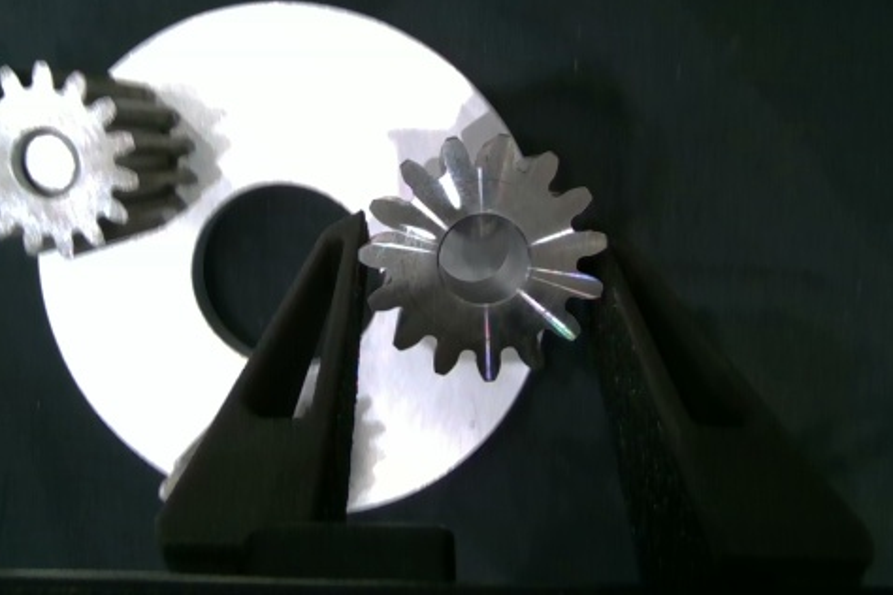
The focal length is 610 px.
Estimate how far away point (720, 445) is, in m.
0.074
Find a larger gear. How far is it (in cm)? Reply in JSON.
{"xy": [481, 253], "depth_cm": 10.3}
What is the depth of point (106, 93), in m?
0.135
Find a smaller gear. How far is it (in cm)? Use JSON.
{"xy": [78, 153], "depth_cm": 13.1}
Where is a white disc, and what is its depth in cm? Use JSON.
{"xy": [317, 98], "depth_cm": 15.0}
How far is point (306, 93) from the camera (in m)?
0.150
